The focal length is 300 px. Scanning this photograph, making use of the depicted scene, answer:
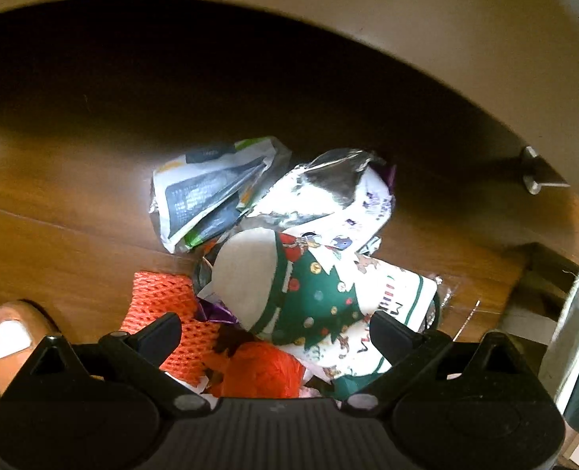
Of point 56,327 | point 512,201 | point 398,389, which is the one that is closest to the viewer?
point 398,389

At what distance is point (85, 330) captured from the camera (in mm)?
234

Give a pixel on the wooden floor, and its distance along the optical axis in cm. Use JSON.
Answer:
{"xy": [61, 226], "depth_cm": 21.8}

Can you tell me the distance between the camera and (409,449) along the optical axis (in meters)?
0.04

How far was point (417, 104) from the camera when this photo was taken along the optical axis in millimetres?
280

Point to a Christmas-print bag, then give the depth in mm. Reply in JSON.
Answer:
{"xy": [314, 297], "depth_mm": 174}

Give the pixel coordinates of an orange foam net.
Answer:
(164, 297)

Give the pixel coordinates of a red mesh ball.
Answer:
[263,368]

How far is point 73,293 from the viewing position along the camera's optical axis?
8.95 inches

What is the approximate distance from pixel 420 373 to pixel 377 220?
0.434ft

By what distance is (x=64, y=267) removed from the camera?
223 millimetres

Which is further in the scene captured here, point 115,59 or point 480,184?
point 480,184

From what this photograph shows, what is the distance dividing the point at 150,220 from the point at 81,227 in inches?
2.78

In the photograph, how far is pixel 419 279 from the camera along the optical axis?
22.0 cm

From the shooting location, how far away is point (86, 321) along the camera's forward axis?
23.3 centimetres

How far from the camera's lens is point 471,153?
305mm

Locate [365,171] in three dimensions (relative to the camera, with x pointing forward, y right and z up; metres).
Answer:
(0.178, 0.047, 0.039)

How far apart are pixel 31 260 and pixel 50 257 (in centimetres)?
2.8

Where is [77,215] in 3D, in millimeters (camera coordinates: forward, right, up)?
(221, -193, 20)

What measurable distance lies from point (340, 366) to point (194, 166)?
0.19m

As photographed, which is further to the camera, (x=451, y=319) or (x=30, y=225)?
(x=451, y=319)

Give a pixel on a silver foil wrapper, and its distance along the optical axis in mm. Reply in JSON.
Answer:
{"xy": [327, 182], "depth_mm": 179}
